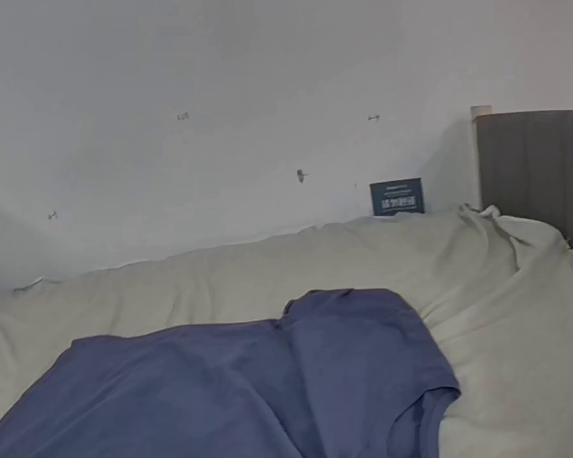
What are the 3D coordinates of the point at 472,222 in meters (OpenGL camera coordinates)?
(0.461, 0.037, -0.857)

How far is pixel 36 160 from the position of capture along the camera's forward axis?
1241 millimetres

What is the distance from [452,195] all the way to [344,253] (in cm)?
60.3

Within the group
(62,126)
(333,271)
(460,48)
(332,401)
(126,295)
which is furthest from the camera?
(62,126)

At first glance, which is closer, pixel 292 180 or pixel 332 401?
pixel 332 401

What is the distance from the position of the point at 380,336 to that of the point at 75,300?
0.851 m

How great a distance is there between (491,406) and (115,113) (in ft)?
4.404

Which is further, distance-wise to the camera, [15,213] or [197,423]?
[15,213]

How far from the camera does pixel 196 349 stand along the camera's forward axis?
496 mm

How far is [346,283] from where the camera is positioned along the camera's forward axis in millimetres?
672

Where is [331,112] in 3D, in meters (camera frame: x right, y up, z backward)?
(0.152, 0.384, -1.180)

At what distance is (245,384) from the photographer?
0.399 meters

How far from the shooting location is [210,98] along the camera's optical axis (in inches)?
46.59

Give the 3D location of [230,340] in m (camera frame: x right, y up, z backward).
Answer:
(-0.082, -0.163, -0.514)

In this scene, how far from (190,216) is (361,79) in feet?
2.443

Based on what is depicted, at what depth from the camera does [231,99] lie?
118.2 cm

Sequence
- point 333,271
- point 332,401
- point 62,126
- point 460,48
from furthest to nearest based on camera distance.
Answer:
point 62,126
point 460,48
point 333,271
point 332,401

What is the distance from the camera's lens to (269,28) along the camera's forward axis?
112.4 centimetres

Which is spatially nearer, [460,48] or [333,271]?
[333,271]

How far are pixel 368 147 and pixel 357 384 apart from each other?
0.955 m

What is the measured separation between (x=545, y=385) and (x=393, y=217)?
0.840 meters

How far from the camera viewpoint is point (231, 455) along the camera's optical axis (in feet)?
0.990

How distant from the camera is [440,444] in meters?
0.287
